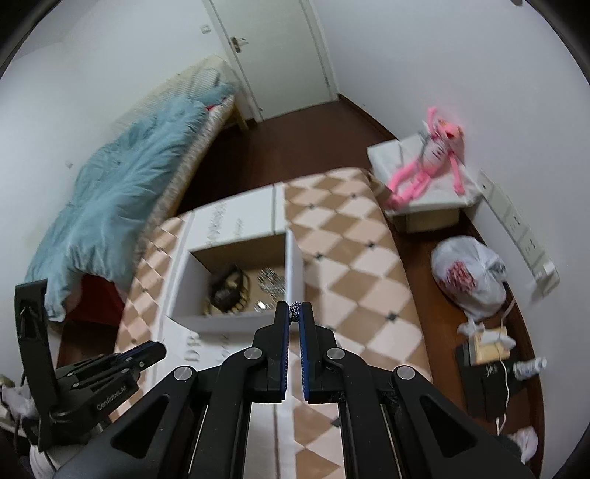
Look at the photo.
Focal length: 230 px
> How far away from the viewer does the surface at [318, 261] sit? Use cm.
Maybe 34.8 cm.
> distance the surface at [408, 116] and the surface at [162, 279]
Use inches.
I'd say 48.0 in.
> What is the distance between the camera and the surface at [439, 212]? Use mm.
The surface at [439, 212] sits about 674 mm away.
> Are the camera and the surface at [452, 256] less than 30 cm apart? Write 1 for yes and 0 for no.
0
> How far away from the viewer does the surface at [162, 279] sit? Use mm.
About 432 mm.
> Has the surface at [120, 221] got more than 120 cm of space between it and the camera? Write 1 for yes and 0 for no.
0
